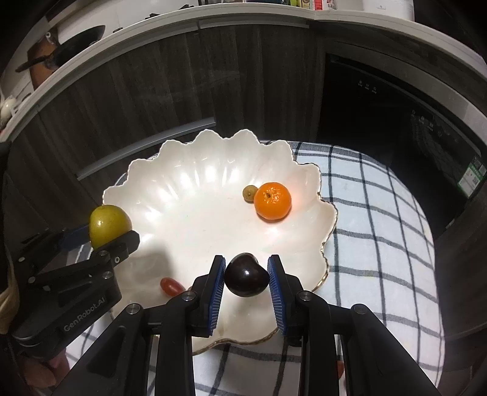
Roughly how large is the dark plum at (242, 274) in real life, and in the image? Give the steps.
True size ≈ 2.6 cm
Edge pixels: (231, 260), (259, 294)
Size in the image = √((259 - 231)² + (294 - 260)²) = 44 px
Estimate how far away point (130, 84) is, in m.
0.376
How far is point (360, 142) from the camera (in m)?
0.490
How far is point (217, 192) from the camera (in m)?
0.277
